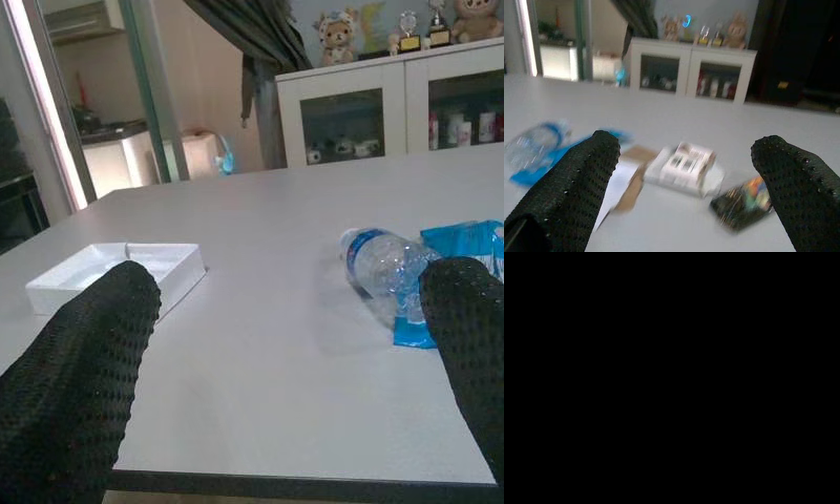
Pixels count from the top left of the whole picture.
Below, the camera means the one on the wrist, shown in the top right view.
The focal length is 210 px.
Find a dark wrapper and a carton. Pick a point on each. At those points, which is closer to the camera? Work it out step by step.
Dark wrapper: pixel (743, 202), depth ≈ 26.8 cm
Carton: pixel (685, 163), depth ≈ 33.4 cm
Comparison: 26.8 < 33.4
Closer: dark wrapper
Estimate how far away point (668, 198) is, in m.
0.29
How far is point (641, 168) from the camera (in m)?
0.34
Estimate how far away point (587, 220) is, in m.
0.07
